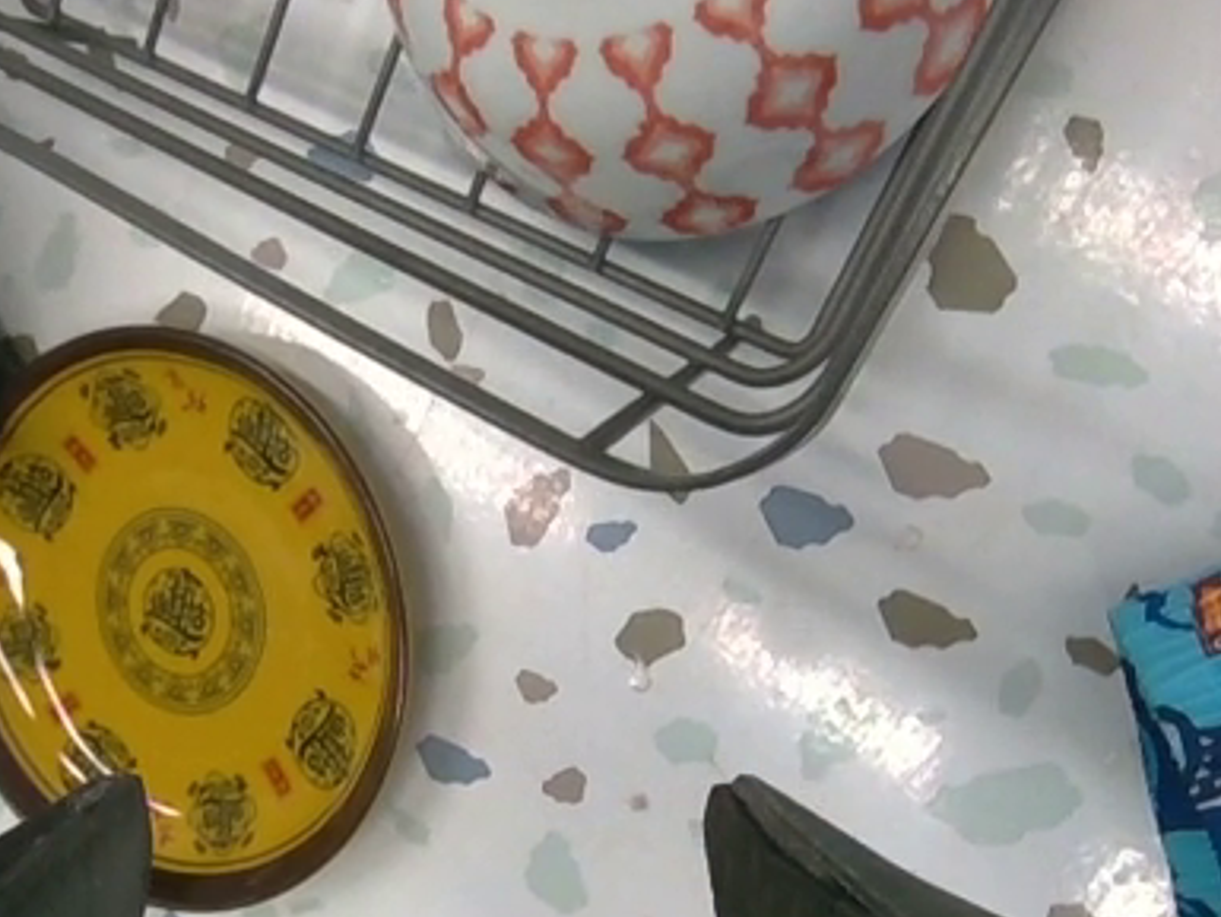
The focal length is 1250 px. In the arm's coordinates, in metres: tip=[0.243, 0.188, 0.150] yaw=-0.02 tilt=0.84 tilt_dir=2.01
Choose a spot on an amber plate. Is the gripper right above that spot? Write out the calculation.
Amber plate: at (166, 556)
Spot straight below the gripper: (718, 646)
Offset right in the image ~ -0.147 m
Offset up in the image ~ 0.016 m
Image right, in the arm's axes = (cos(yaw), sin(yaw)) = (cos(-0.02), sin(-0.02)) = (1.000, -0.020)
Image up, in the arm's axes = (-sin(yaw), cos(yaw)) = (0.020, 1.000)
Move = offset right * image right + offset up * image up = -0.147 * (1.000, -0.020) + 0.016 * (0.020, 1.000) = (-0.147, 0.019) m
Target = tip + move = (0.243, 0.188) + (-0.147, 0.019) = (0.096, 0.207) m
Distance to move = sqrt((-0.147)**2 + 0.019**2) = 0.148 m
Lined up (within 0.02 m)? 0.148 >= 0.02, so no
